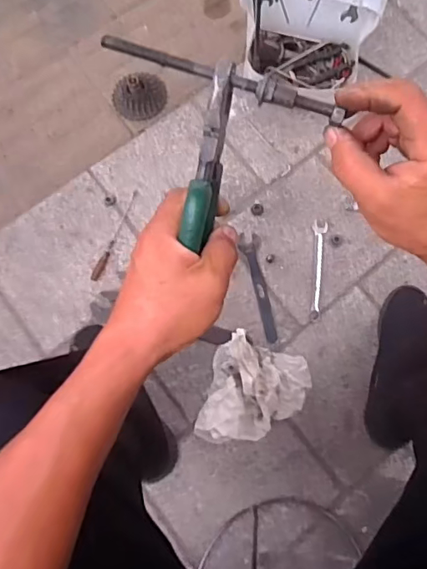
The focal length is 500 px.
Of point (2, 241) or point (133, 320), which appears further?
point (2, 241)

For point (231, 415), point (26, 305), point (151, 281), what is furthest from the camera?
point (26, 305)

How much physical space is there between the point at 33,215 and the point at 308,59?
625 mm

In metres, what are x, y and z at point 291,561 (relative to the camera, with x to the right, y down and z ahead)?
(0.132, 0.439, 0.872)

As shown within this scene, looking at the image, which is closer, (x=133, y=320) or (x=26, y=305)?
(x=133, y=320)

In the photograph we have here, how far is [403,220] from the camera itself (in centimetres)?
33.0

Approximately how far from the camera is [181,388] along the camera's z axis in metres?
0.919

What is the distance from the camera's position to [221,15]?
1001 millimetres

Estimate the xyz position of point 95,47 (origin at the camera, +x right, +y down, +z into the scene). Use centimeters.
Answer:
(-24.4, -49.4, 100.4)

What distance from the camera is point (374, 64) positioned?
955 millimetres

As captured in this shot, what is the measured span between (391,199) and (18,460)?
30.0 cm

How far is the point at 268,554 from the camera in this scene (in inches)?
34.38

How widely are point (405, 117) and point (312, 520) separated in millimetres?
764

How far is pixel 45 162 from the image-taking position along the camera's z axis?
3.262 feet

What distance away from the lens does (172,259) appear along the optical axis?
37.3 centimetres

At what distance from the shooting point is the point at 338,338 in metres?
0.911

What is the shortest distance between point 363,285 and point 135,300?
0.645 metres

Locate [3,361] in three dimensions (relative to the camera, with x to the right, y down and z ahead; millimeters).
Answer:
(-354, 123, 941)

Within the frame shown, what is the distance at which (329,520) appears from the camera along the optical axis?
0.880 metres

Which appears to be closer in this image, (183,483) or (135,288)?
(135,288)

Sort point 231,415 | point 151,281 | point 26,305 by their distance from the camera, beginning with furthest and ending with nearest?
point 26,305 > point 231,415 > point 151,281

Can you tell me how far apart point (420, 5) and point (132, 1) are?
0.641 meters

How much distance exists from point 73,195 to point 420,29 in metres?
0.819
